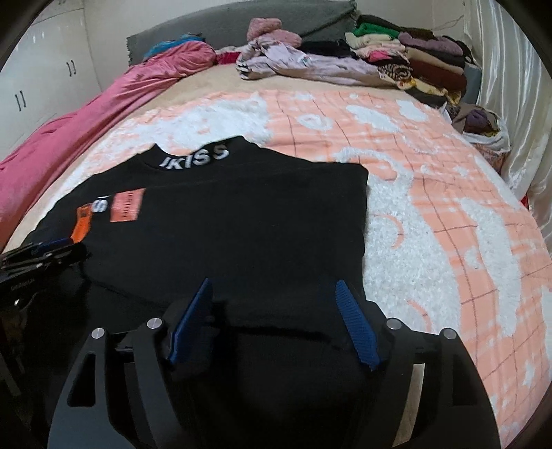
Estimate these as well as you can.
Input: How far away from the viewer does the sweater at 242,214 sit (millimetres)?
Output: Approximately 176 millimetres.
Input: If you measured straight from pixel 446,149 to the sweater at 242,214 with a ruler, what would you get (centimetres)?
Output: Approximately 37.1 centimetres.
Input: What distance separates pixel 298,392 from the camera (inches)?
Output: Approximately 3.6 inches.
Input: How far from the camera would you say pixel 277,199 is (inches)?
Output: Approximately 7.2 inches.
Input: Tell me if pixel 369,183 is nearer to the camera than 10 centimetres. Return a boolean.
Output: False
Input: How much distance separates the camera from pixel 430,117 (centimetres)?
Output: Approximately 36.0 centimetres.
